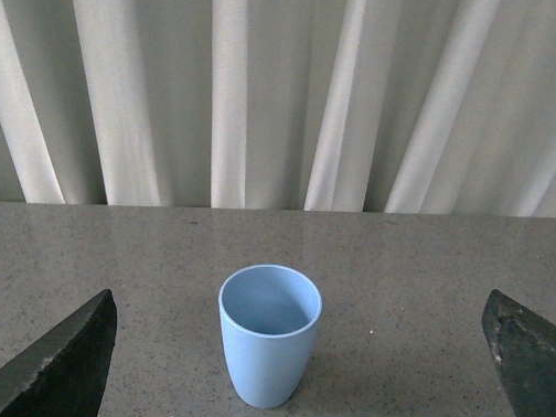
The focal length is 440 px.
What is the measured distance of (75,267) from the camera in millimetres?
512

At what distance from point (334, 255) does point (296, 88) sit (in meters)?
0.22

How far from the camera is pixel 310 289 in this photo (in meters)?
0.35

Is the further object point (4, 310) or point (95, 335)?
point (4, 310)

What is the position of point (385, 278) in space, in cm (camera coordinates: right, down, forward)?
(12.7, 8.3, 52.9)

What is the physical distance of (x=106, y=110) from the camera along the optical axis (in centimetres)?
55.1

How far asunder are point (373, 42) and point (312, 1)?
8.9cm

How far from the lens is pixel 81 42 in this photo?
505 millimetres

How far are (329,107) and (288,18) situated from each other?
0.12m

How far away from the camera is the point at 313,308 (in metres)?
0.34

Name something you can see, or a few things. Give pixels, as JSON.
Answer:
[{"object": "cup", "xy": [268, 333]}]

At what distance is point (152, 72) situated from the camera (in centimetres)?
53.9

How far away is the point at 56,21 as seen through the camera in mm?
521

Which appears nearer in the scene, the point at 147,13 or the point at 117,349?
the point at 117,349

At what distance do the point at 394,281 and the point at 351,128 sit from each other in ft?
0.65

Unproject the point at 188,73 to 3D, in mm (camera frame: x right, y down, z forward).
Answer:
(-117, -175, 566)

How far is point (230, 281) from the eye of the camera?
1.159ft

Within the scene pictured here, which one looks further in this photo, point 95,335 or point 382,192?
point 382,192
